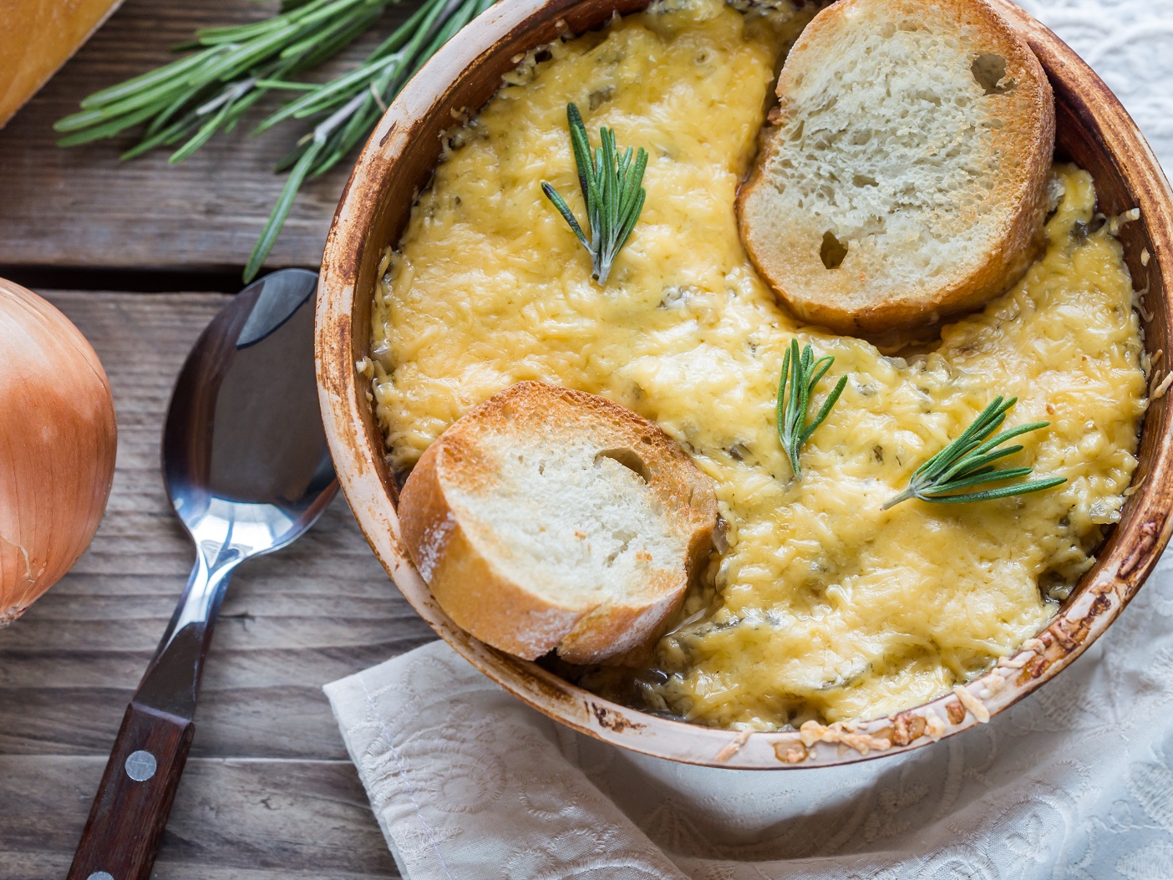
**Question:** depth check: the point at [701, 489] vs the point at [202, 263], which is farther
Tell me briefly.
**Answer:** Probably the point at [202, 263].

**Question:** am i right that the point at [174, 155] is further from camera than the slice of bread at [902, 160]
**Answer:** yes

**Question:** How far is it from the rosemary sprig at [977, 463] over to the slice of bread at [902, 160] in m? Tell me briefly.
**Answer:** Looks like 0.058m.

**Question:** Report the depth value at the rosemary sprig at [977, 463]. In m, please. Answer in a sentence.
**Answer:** It's roughly 0.265m from the lens.

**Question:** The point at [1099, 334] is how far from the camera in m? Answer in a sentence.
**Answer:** The depth is 0.278m.

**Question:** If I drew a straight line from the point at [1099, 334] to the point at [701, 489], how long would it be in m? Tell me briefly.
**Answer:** 0.076m or so.

